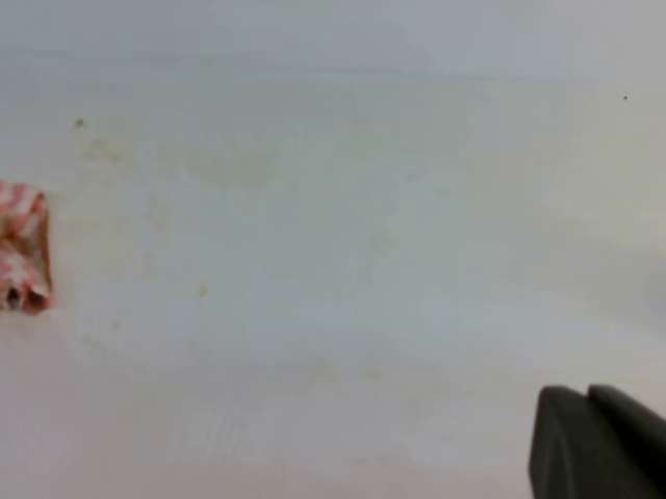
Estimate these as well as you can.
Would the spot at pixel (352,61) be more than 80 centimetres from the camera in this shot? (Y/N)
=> N
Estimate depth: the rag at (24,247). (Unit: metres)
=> about 0.349 metres
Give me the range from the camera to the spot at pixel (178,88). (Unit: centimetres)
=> about 52.1 centimetres
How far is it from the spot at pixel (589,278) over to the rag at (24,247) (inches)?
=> about 12.6 inches
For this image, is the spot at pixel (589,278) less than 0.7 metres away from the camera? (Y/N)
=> Y
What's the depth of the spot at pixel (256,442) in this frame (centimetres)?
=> about 27.6 centimetres
